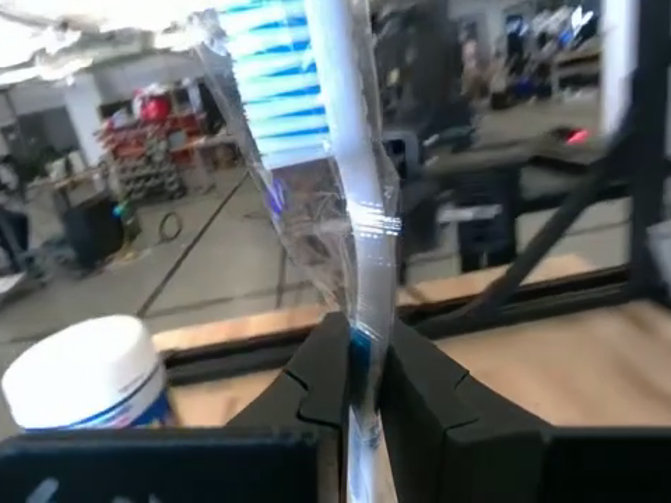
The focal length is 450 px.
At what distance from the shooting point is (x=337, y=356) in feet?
0.27

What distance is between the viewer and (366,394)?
0.10m

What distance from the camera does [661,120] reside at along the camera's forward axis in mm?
534

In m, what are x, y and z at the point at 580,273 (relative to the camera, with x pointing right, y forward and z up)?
(0.369, 0.691, -0.033)

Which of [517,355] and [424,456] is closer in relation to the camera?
[424,456]

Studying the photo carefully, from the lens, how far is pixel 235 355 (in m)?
0.67

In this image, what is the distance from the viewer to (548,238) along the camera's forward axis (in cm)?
61.5

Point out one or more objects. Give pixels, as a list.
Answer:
- wrapped toothbrush [344, 182]

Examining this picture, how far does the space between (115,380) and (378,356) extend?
0.28m

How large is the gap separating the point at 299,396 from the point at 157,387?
318mm

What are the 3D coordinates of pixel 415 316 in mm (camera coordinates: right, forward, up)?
(119, 682, -98)

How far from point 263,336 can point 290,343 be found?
4.2 centimetres

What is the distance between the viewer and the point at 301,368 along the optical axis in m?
0.08

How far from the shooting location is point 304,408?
0.06m

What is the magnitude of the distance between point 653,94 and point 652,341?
0.972 ft

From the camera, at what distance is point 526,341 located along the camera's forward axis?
2.026ft

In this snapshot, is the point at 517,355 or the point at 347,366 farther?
the point at 517,355

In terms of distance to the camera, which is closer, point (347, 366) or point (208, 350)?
point (347, 366)
